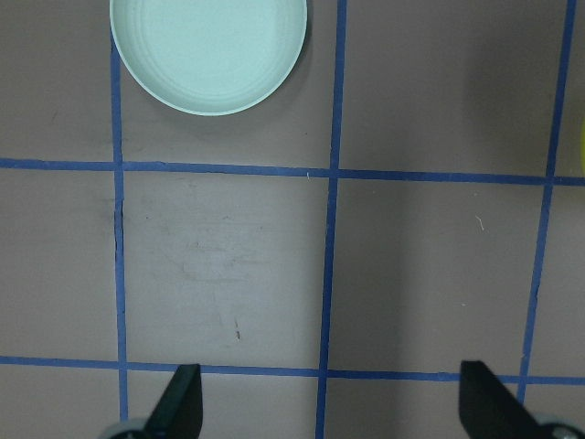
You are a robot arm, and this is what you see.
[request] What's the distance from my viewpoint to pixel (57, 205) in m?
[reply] Roughly 0.481 m.
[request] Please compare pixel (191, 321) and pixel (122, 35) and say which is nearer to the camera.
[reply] Pixel (122, 35) is nearer the lens.
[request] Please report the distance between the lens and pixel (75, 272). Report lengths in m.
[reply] Pixel (75, 272) sits about 0.492 m away.
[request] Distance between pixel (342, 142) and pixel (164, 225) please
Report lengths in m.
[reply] I get 0.222 m.
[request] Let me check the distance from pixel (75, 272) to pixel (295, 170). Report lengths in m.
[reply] It comes to 0.282 m.
